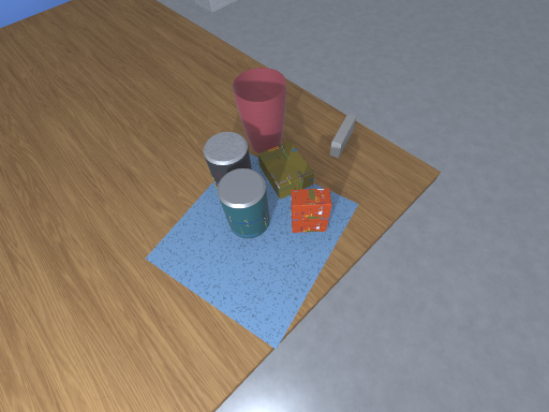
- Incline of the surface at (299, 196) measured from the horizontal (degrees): 0
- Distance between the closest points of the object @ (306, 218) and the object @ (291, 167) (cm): 4.5
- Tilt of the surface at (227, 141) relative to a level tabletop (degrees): 0
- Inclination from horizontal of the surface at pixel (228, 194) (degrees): 1
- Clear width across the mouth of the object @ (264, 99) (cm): 9.2
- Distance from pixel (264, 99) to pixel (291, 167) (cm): 15.9
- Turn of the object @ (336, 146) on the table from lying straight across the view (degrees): 62
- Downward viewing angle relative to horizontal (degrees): 58
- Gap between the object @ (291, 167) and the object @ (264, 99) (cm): 1.4
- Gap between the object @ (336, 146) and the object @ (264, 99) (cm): 10.0
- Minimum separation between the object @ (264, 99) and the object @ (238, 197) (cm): 11.2
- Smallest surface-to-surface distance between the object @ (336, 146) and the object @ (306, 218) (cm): 14.2
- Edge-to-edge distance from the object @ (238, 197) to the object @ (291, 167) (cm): 3.4
